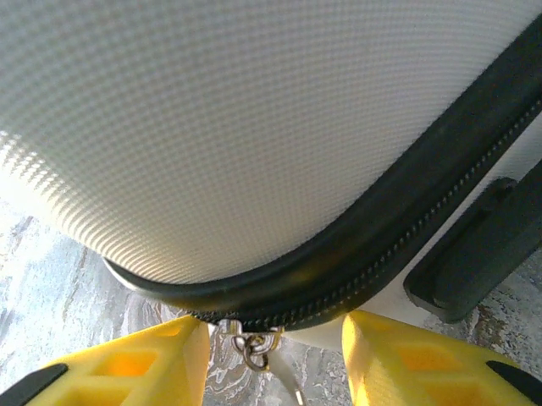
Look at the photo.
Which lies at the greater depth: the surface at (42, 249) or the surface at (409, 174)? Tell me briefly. The surface at (42, 249) is further away.
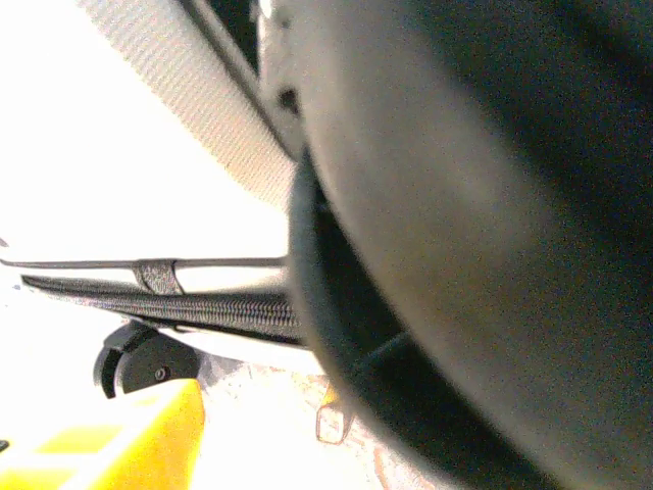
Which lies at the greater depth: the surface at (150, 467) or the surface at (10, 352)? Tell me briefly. The surface at (10, 352) is further away.
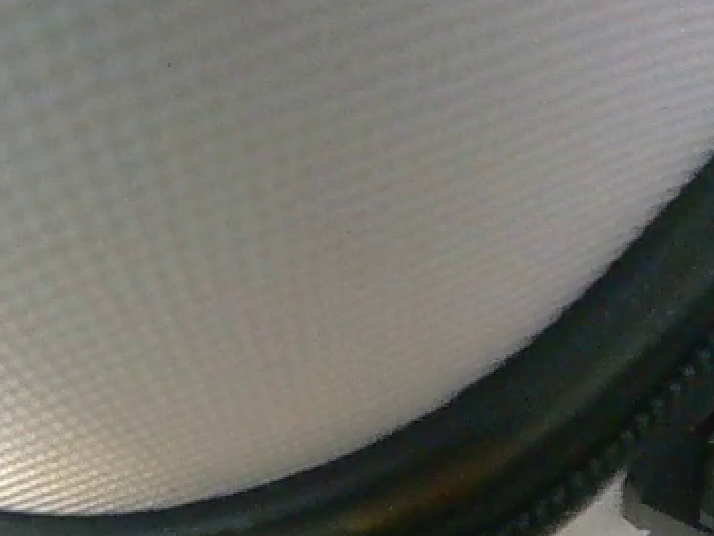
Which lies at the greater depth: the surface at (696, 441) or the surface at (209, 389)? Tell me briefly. The surface at (696, 441) is further away.
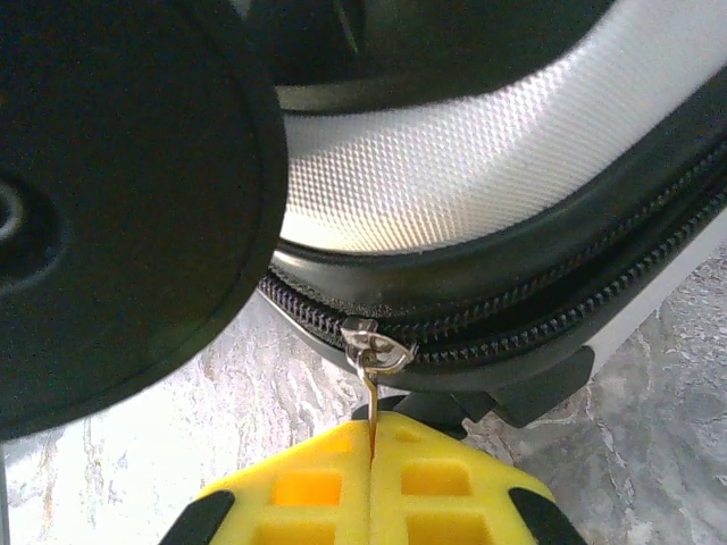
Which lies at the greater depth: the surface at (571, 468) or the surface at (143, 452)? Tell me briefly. The surface at (143, 452) is further away.
